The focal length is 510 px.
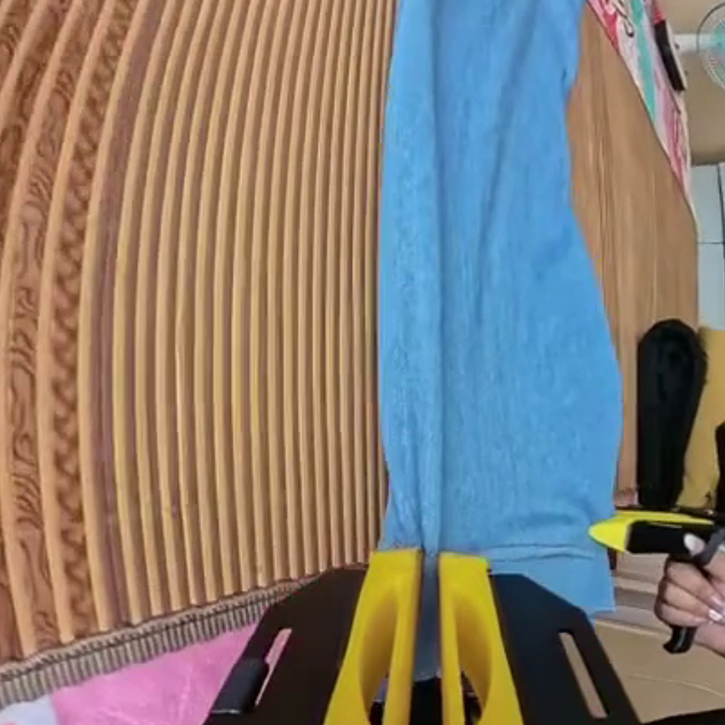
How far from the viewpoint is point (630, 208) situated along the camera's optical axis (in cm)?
81.0

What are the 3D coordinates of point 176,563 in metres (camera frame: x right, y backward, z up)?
(-0.073, -0.178, -0.071)

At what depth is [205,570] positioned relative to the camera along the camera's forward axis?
188 millimetres

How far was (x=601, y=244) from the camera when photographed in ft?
2.160

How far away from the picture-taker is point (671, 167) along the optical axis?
47.63 inches

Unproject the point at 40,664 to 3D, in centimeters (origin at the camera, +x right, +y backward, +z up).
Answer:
(-11.3, -13.2, -8.8)

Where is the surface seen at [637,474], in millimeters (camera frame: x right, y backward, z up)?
(470, -782, -165)

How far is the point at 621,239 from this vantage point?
2.449ft

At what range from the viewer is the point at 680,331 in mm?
761

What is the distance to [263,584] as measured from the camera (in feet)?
0.675

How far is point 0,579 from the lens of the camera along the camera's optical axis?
131 millimetres

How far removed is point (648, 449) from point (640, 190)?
50.0cm

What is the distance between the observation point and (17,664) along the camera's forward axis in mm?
127

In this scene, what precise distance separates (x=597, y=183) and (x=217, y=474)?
677 millimetres
